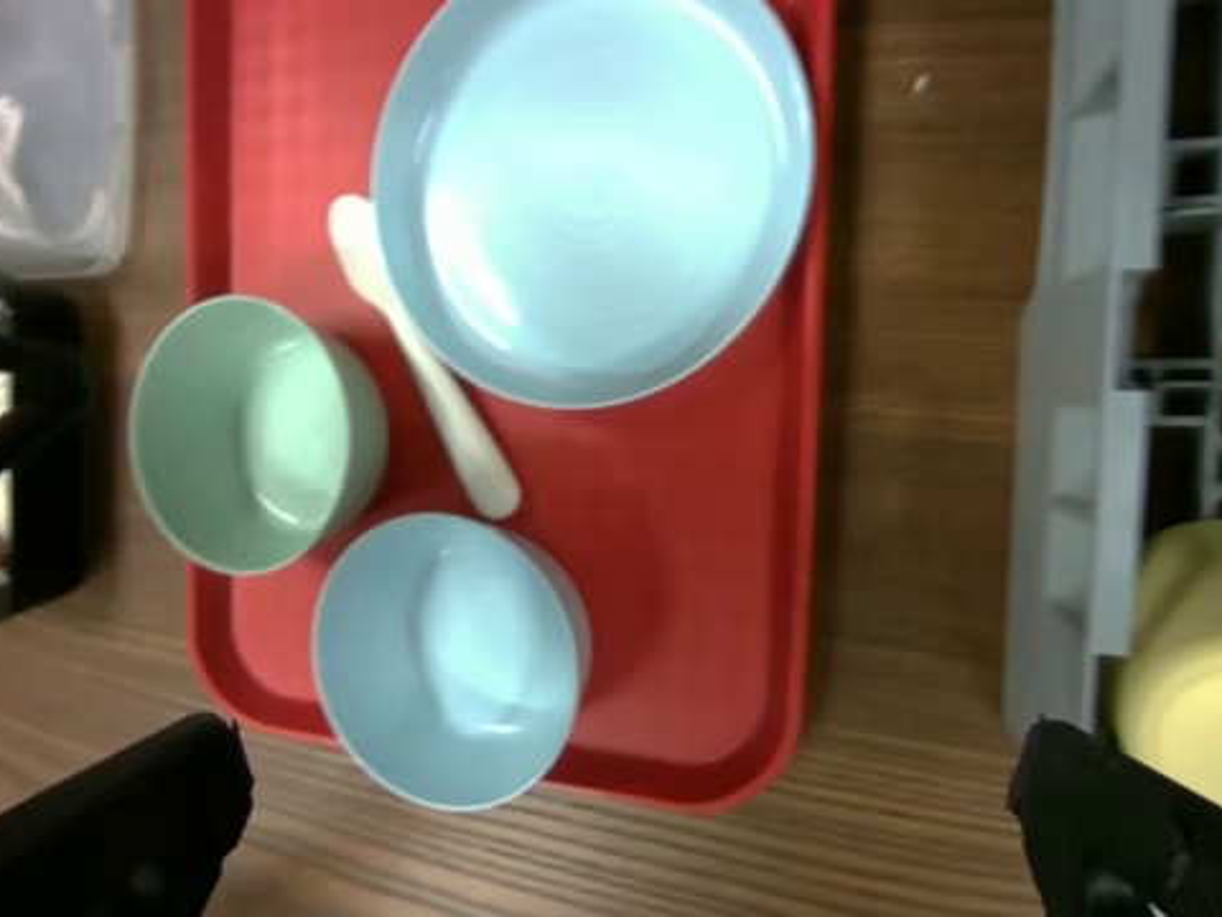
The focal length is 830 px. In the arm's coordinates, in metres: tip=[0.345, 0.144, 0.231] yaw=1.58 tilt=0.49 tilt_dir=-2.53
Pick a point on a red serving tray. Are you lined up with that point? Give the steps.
Red serving tray: at (665, 480)
Spot straight below the gripper: (800, 533)
Gap right in the picture ~ -0.056 m
Gap up in the picture ~ 0.018 m
Picture right, in the arm's axes = (cos(yaw), sin(yaw)) = (cos(1.58), sin(1.58)) = (-0.009, 1.000)
Picture up, in the arm's axes = (-sin(yaw), cos(yaw)) = (-1.000, -0.009)
Move = gap right * picture right + gap up * picture up = -0.056 * (-0.009, 1.000) + 0.018 * (-1.000, -0.009) = (-0.017, -0.056) m
Goal = tip + move = (0.345, 0.144) + (-0.017, -0.056) = (0.328, 0.088) m
Distance to move = sqrt((-0.017)**2 + (-0.056)**2) = 0.059 m
Lined up (within 0.02 m)? 0.059 >= 0.02, so no
